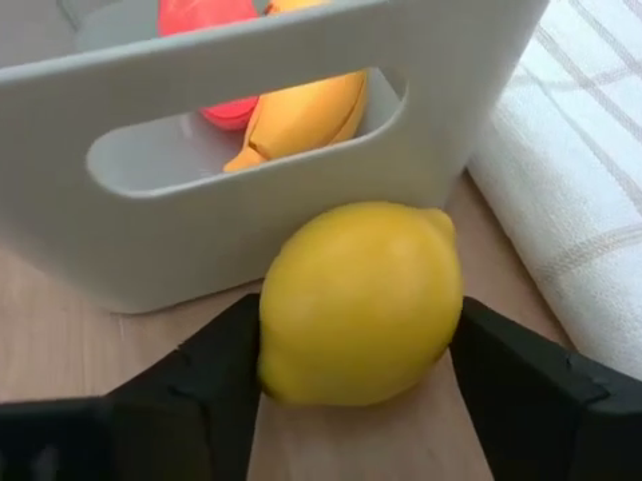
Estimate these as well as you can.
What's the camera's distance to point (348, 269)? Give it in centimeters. 7.9 centimeters
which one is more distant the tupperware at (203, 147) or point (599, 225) the tupperware at (203, 147)
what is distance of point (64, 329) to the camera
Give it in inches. 4.9 inches
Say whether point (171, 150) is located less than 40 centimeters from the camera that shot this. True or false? true
